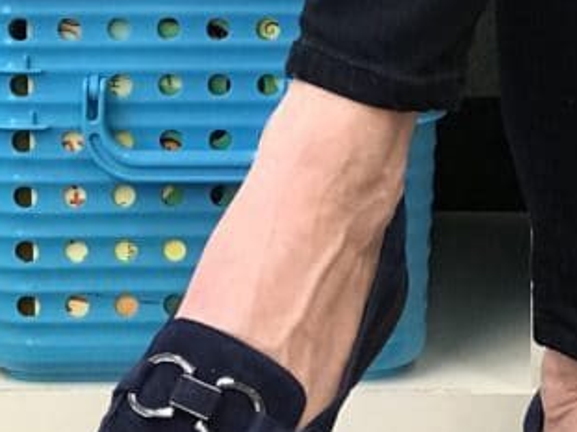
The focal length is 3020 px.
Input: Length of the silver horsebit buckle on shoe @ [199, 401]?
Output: approximately 6 centimetres
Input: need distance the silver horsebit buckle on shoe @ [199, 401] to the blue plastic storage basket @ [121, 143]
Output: approximately 41 centimetres
